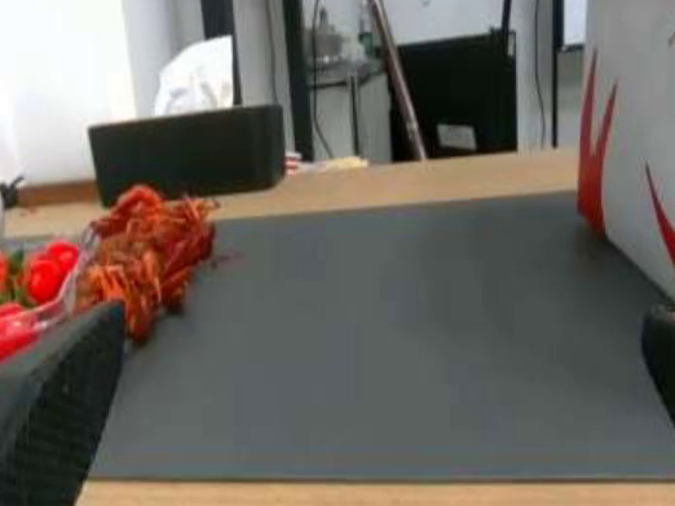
Prompt: Let me know the depth of the surface at (534, 476). Give it in cm. Digits only.
Response: 21.8

Prompt: is the surface at (287, 174) closer than 40 centimetres to the camera
(Y/N)
Response: N

Prompt: Nearer to camera: the surface at (541, 62), or the surface at (132, 372)?
Response: surface at (132, 372)

Prompt: Is the gap between the camera and the surface at (300, 471) smaller than 17 centimetres? (Y/N)
Response: N

Prompt: the depth at the surface at (396, 88), in cm? Digits only.
Response: 269.4

Prompt: Could you estimate how far the surface at (614, 171) is from the camera, in cm? Digits only.
Response: 37.6

